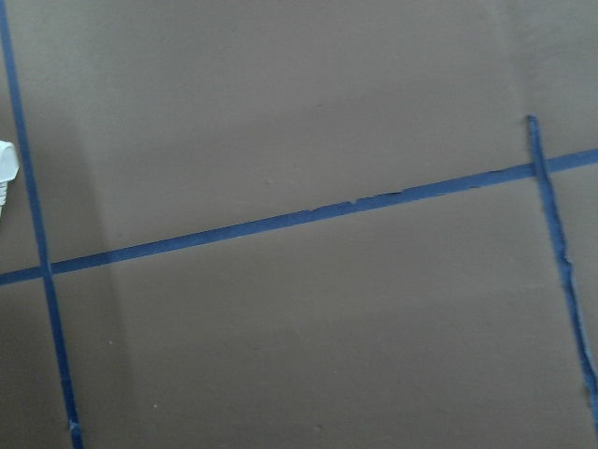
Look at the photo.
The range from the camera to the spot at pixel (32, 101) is 38cm.
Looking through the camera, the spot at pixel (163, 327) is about 35cm away.
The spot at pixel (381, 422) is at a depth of 32cm.
